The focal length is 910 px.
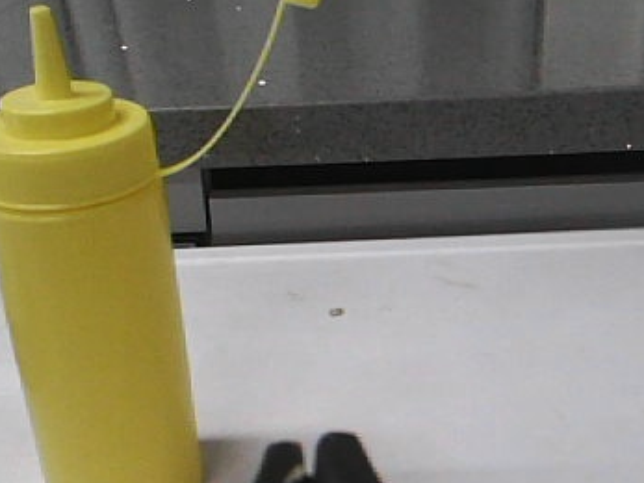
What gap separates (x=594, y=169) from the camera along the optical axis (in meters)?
0.607

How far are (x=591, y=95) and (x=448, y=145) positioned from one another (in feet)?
0.289

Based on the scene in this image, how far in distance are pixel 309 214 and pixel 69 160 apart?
1.048 feet

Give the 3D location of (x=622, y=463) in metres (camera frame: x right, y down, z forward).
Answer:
(0.127, 0.094, 0.389)

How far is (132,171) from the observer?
0.306 metres

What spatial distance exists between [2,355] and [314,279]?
183 millimetres

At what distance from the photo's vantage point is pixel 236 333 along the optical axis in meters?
0.504

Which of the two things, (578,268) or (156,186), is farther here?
(578,268)

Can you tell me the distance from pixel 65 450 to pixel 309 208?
0.959 ft

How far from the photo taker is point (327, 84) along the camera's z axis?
23.31 inches

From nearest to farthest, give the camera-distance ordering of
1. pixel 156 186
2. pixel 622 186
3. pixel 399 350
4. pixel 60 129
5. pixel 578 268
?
pixel 60 129, pixel 156 186, pixel 399 350, pixel 578 268, pixel 622 186

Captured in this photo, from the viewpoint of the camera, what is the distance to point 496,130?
55.8 centimetres

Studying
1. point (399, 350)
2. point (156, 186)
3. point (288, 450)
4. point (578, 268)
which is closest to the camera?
point (288, 450)

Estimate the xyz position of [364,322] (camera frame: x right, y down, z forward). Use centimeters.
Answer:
(2.4, 4.5, 50.7)

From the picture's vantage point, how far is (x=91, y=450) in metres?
0.339

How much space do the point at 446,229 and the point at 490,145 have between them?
70mm

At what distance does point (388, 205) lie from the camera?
1.965 ft

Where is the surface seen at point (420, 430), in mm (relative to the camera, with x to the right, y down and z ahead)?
(45, 86, 416)

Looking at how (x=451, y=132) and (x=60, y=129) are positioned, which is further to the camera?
(x=451, y=132)

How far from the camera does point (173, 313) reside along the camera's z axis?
0.341 metres

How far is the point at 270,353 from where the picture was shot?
48.3 centimetres

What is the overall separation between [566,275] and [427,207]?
0.104 meters

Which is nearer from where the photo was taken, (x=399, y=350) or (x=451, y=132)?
(x=399, y=350)
